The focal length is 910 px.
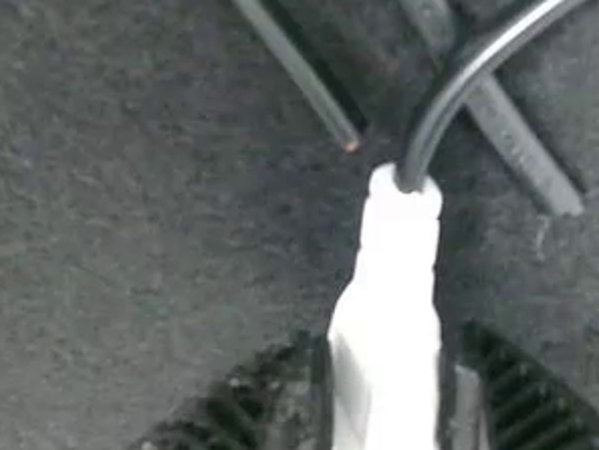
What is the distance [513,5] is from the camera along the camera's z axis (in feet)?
0.31

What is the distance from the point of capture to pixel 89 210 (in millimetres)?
125

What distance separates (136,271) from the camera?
130 mm

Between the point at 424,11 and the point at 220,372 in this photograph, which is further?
the point at 220,372

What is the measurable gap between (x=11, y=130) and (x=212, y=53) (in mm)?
30

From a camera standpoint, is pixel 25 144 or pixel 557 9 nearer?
pixel 557 9

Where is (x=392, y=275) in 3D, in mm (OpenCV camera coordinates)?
(11, 6, 112)

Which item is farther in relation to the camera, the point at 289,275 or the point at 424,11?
the point at 289,275

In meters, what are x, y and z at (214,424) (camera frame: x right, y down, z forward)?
(-0.010, 0.024, 0.111)

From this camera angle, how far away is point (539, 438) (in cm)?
10.3

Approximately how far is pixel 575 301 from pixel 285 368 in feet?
0.13

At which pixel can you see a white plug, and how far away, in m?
[386, 354], 0.116 m

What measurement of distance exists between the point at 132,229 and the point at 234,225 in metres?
0.01

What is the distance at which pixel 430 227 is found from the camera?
11.1 cm

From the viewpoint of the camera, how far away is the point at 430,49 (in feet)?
0.33

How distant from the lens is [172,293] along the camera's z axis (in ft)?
0.43

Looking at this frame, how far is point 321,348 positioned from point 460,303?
0.067 feet

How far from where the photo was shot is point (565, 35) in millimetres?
97
